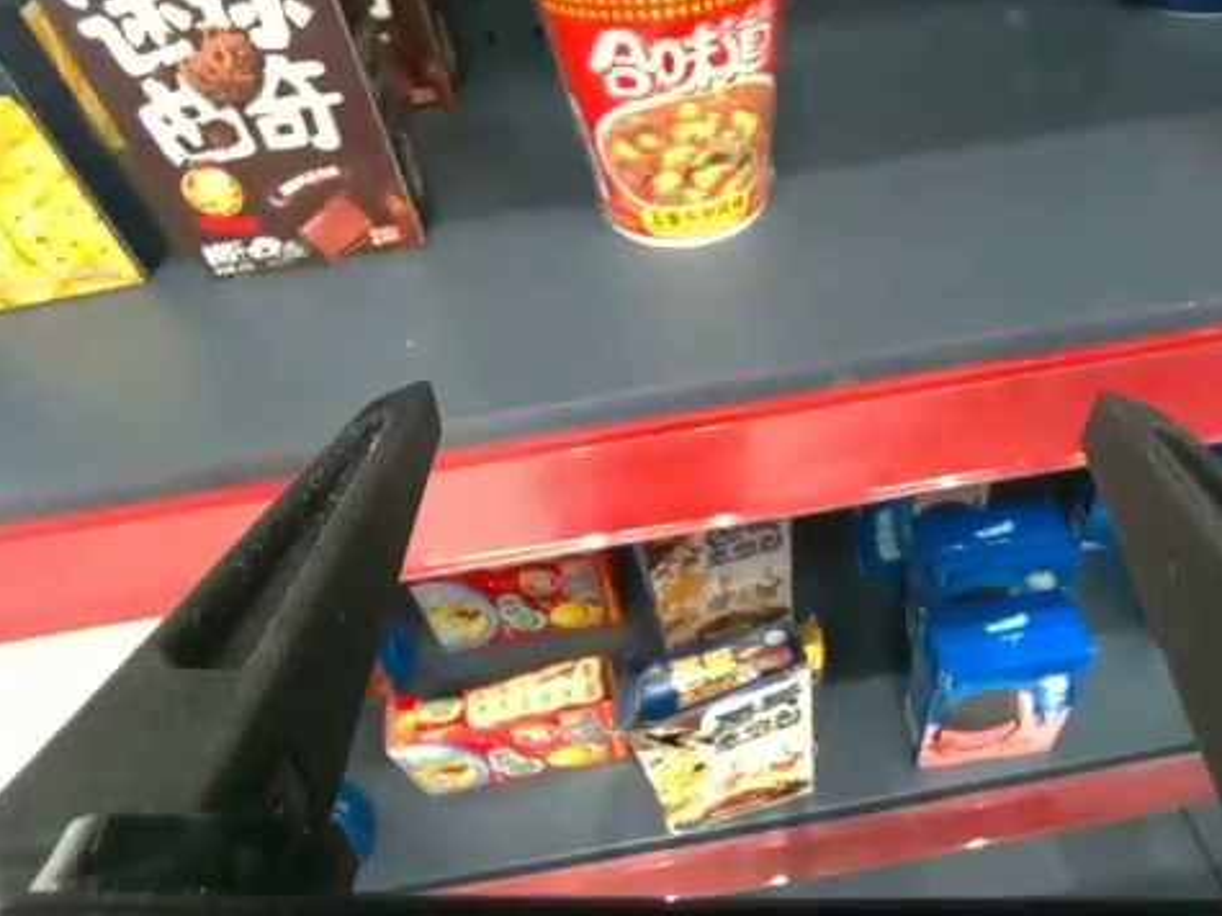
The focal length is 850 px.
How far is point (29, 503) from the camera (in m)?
0.27
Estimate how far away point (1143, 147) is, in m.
0.36
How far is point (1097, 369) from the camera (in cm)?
27.6
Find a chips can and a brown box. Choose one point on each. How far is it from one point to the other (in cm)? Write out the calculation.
Chips can: pixel (670, 52), depth ~ 26.6 cm
Brown box: pixel (222, 70), depth ~ 27.8 cm
Gap across the image ~ 14.9 cm
Depth gap = 27.8 - 26.6 = 1.2 cm
Straight-line distance = sqrt(gap across the image**2 + depth gap**2) = sqrt(14.9**2 + 1.2**2) = 14.9 cm
